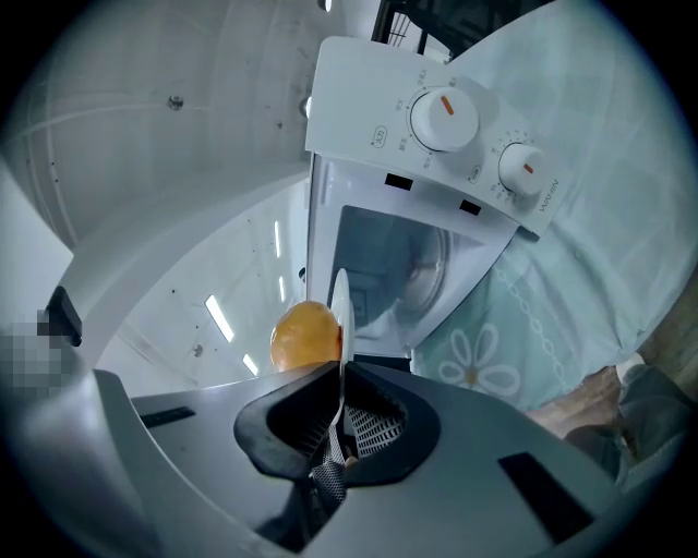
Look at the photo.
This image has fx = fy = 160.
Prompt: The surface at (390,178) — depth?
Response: 123 mm.

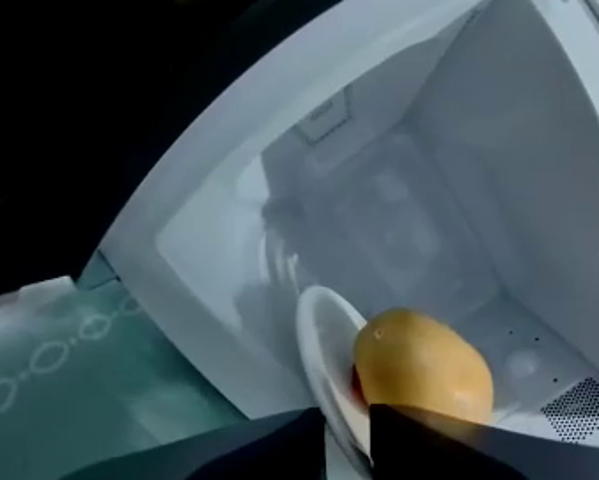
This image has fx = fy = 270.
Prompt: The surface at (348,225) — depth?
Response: 365 mm.

